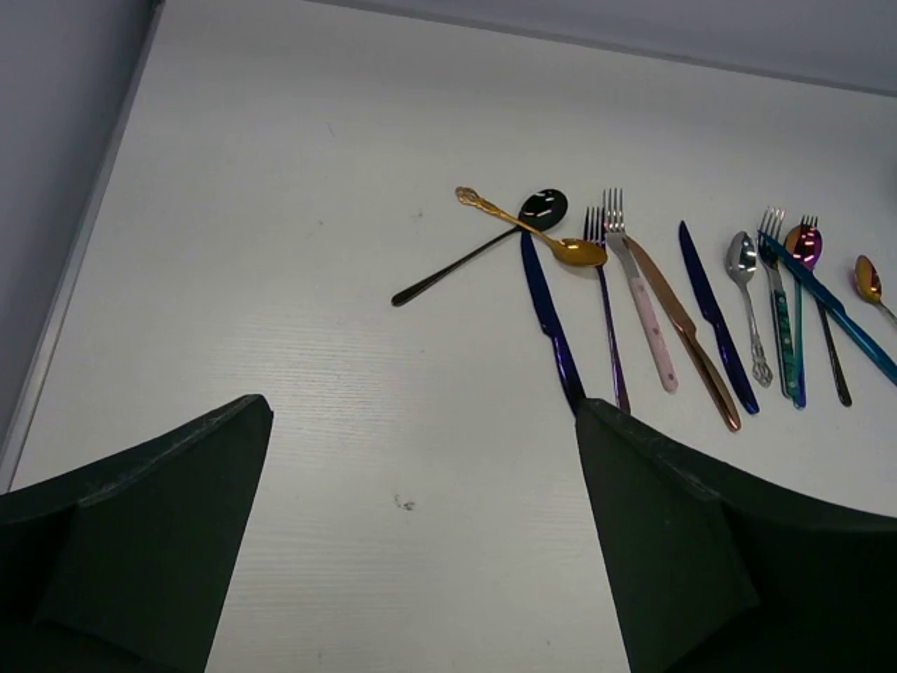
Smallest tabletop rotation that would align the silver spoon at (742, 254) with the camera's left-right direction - 87 deg
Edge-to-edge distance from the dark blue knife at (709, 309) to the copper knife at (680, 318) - 1.1 centimeters
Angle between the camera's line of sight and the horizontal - 64 deg
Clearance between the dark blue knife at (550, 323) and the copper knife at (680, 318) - 9.6 centimeters
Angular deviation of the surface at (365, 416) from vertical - 90 deg
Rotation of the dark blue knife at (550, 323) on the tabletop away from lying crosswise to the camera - 76 deg
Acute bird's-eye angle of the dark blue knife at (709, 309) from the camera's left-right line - 79 deg
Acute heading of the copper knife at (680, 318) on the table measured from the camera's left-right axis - 67 deg
